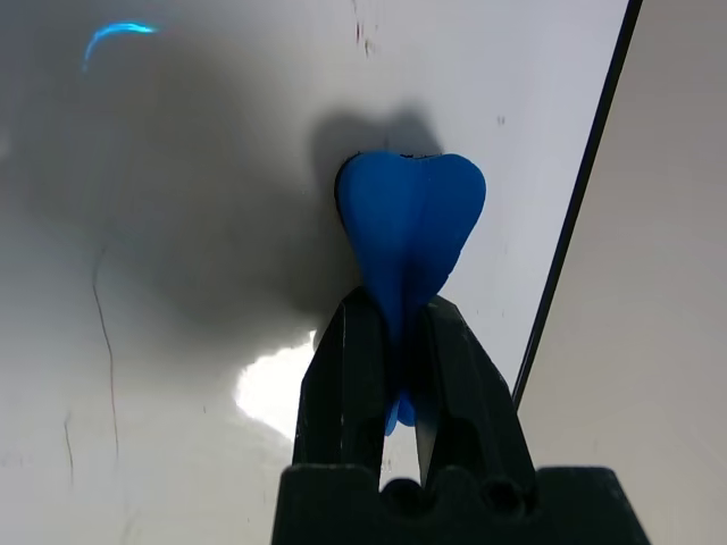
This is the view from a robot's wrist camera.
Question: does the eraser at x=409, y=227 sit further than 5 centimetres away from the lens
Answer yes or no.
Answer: yes

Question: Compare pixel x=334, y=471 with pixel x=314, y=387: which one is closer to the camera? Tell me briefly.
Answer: Between pixel x=314, y=387 and pixel x=334, y=471, the nearer to the camera turns out to be pixel x=334, y=471.

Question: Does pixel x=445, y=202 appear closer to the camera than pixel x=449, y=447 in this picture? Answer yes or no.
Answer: no

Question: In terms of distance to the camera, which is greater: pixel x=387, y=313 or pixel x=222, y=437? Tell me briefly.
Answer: Comparing pixel x=222, y=437 and pixel x=387, y=313, the more distant object is pixel x=222, y=437.

